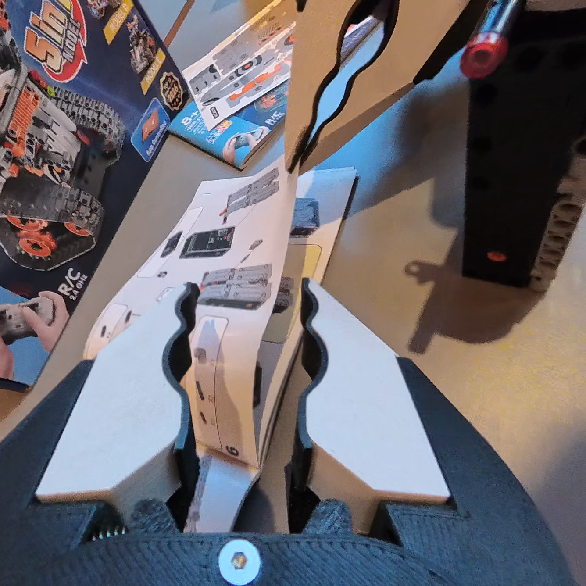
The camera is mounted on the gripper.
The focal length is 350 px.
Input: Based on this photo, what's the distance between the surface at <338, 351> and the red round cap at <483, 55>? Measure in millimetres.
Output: 71 millimetres
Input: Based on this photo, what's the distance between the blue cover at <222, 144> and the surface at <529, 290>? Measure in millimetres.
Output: 234 millimetres
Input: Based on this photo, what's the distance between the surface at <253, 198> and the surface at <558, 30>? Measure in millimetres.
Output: 167 millimetres
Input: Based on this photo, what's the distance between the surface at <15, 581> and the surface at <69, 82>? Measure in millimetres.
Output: 307 millimetres
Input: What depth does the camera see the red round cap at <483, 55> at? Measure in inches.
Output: 3.2 inches
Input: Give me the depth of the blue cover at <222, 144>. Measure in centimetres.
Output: 29.0 centimetres
